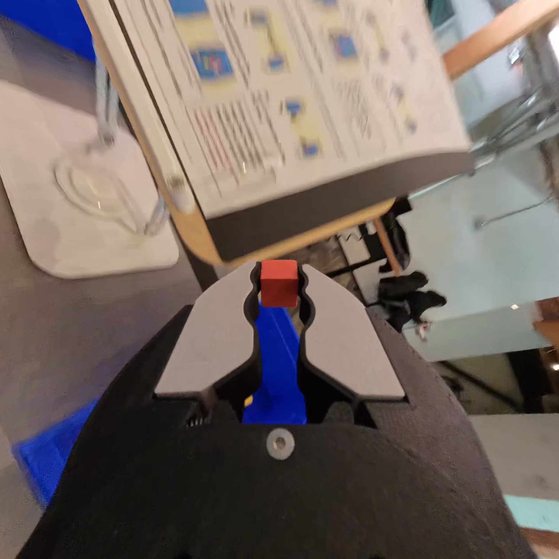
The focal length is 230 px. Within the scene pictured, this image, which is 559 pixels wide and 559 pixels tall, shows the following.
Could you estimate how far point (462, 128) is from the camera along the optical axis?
1.168ft

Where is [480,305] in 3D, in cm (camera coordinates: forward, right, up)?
(380.3, 325.5, -42.3)

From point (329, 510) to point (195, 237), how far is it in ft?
0.616

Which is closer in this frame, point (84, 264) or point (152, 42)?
point (152, 42)

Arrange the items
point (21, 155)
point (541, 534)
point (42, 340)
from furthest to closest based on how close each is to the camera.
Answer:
point (541, 534), point (21, 155), point (42, 340)

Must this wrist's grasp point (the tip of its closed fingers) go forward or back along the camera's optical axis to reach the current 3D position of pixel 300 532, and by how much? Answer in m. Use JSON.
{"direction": "back", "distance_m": 0.106}

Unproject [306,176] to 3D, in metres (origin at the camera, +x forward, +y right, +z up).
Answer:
(0.222, 0.025, 0.098)

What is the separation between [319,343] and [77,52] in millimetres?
533

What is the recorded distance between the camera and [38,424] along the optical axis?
19.7 centimetres

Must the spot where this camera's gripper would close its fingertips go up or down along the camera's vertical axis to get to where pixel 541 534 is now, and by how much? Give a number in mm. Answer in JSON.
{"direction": "down", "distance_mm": 2802}

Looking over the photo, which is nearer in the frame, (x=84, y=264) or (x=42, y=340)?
(x=42, y=340)

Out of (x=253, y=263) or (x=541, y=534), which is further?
(x=541, y=534)

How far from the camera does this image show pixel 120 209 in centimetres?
30.9

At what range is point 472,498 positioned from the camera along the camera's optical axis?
46 mm

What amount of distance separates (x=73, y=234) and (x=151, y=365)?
280 mm

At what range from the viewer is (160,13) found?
0.199 metres

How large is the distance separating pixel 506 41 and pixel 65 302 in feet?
9.827

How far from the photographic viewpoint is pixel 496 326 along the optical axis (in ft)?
16.326

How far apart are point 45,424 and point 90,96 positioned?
41.9cm

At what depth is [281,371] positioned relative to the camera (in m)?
0.412

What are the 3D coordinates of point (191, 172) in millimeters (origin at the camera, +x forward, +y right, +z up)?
(196, -74, 90)

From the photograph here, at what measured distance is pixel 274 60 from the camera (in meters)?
0.222

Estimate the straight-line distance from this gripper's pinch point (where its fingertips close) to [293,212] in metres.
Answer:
0.090

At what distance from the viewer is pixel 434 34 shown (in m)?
2.859

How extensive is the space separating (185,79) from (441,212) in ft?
14.608

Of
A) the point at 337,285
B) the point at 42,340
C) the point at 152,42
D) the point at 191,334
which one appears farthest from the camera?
the point at 42,340

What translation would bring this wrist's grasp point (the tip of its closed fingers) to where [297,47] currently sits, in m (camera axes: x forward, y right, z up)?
(0.084, 0.017, 0.219)
